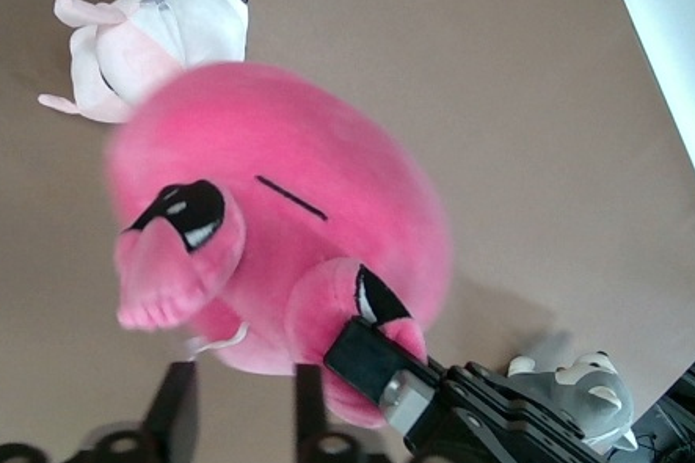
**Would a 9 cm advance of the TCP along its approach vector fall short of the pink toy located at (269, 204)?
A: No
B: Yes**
B

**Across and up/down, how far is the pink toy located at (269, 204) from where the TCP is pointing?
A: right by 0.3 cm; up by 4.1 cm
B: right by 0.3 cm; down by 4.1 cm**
A

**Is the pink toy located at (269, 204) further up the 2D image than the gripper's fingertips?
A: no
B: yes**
B

